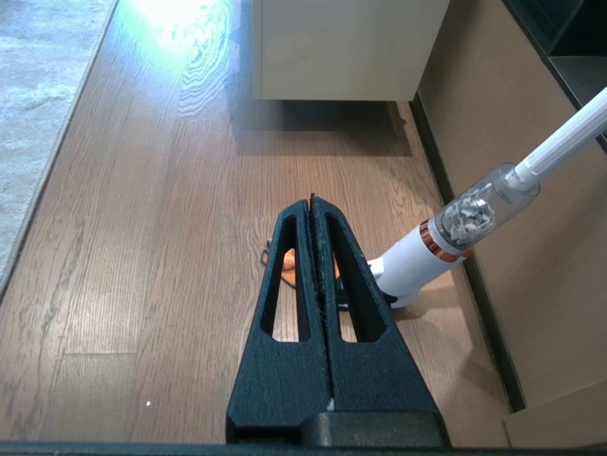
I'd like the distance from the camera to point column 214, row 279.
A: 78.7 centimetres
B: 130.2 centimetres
A: 78.7 centimetres
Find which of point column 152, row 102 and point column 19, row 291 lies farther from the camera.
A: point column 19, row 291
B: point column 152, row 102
B: point column 152, row 102
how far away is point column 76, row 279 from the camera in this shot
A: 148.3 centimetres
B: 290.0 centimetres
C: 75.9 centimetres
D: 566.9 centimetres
C: 75.9 centimetres
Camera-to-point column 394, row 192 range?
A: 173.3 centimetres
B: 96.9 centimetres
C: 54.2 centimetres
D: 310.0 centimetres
B: 96.9 centimetres
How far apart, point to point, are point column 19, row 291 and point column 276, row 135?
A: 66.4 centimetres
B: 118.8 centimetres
A: 66.4 centimetres
